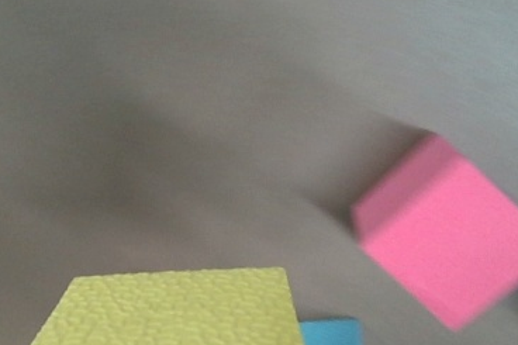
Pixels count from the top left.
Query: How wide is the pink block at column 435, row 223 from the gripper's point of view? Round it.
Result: Around 2 inches
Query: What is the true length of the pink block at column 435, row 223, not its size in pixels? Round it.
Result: Around 3 inches
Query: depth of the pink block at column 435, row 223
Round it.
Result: Around 9 inches
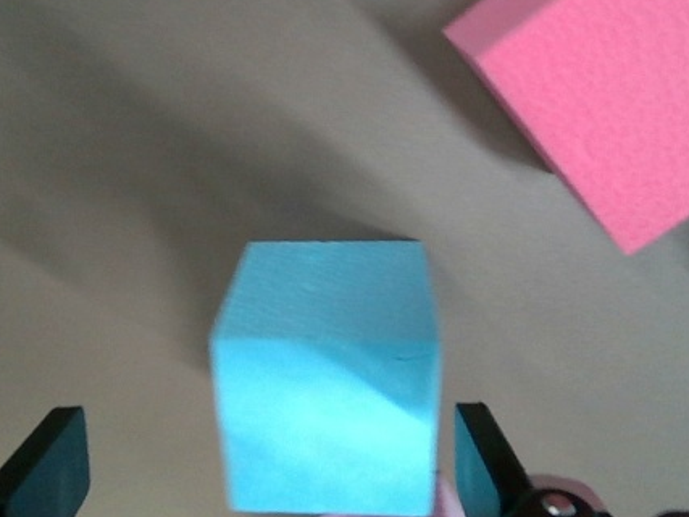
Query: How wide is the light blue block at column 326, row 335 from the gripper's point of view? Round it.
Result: Around 2 inches
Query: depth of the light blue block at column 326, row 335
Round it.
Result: Around 6 inches
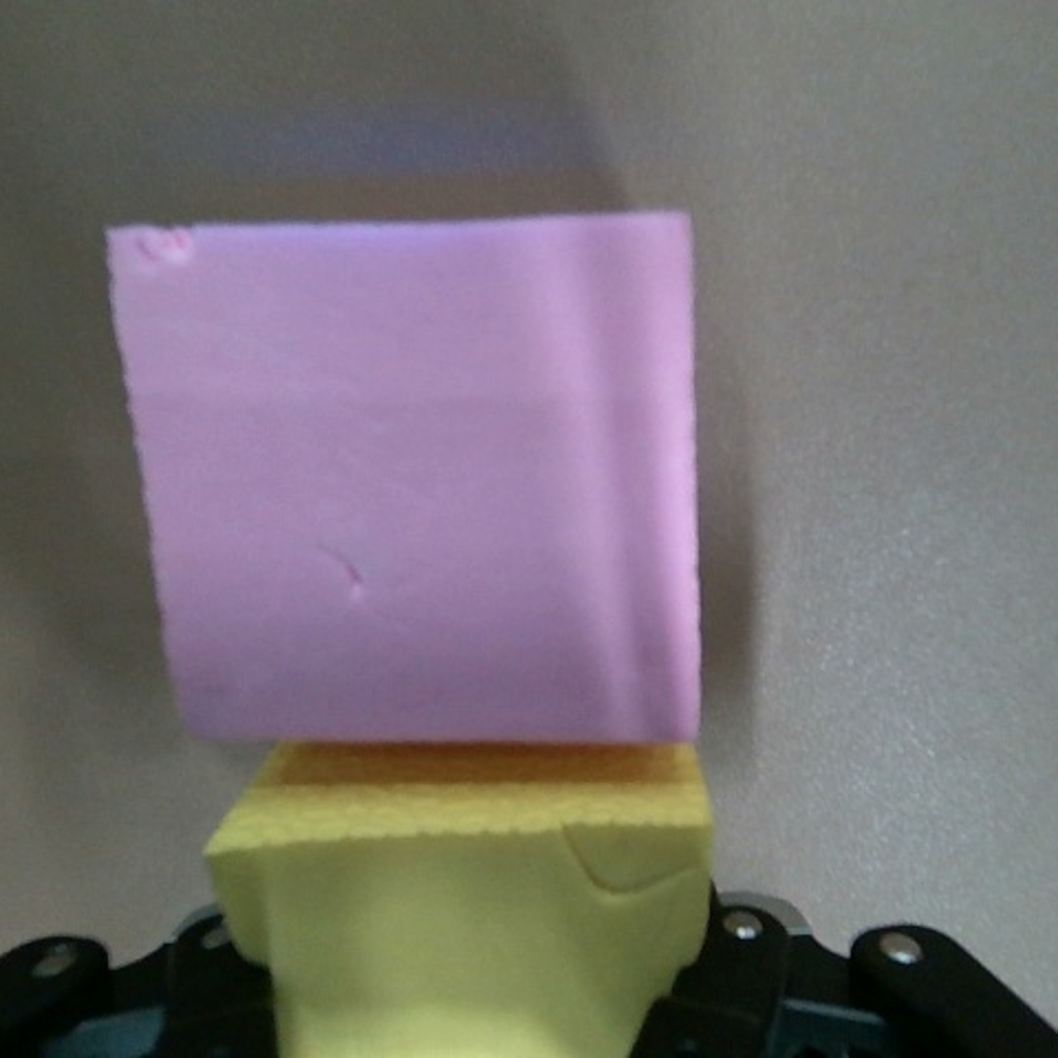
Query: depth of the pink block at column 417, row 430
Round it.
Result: Around 4 inches
